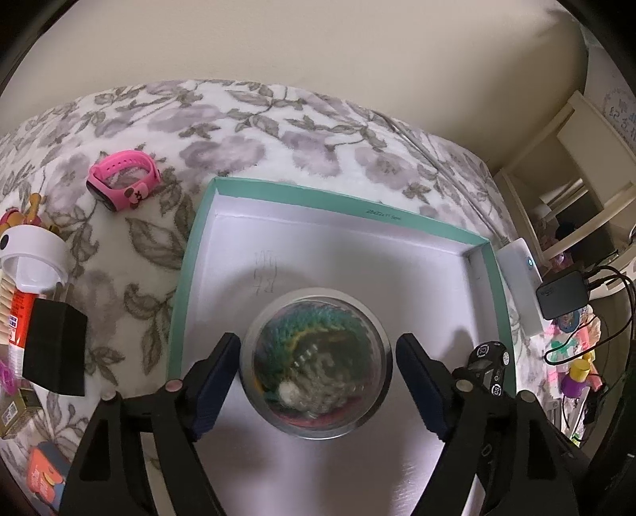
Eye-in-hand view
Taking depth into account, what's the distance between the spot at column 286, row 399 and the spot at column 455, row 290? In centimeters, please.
Looks like 16.3 cm.
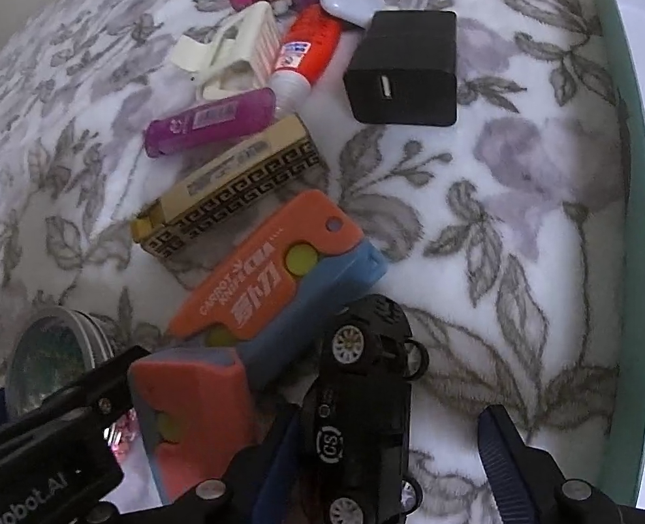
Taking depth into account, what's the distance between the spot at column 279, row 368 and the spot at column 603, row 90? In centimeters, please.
Looks like 18.3 cm.
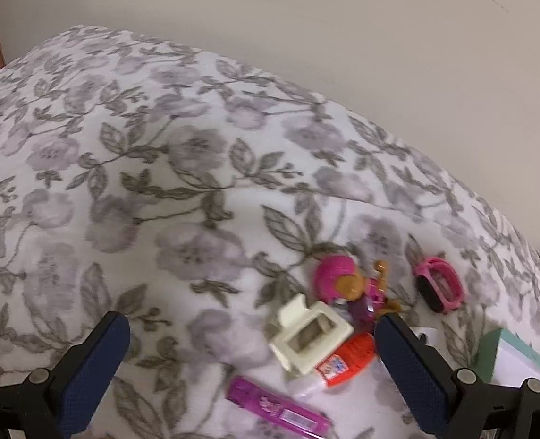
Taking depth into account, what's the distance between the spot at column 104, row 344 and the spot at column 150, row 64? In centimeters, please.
Looks like 41.5 cm.
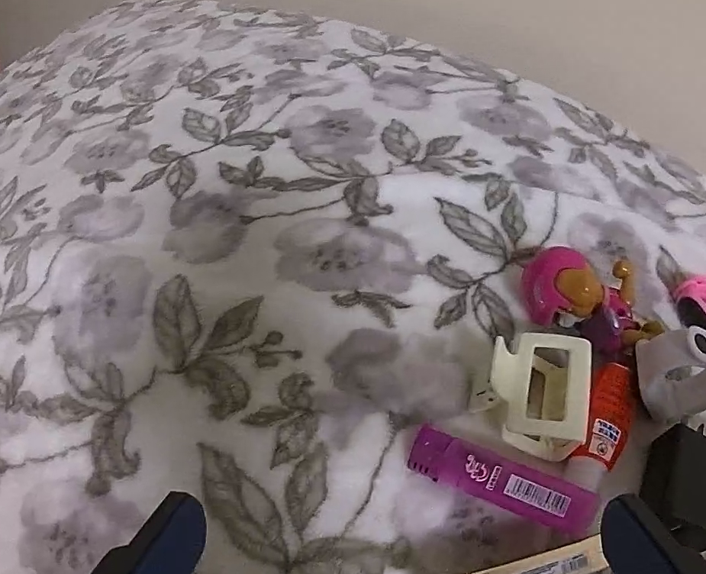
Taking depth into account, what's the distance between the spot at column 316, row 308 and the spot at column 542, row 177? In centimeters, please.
Looks like 18.9 cm.
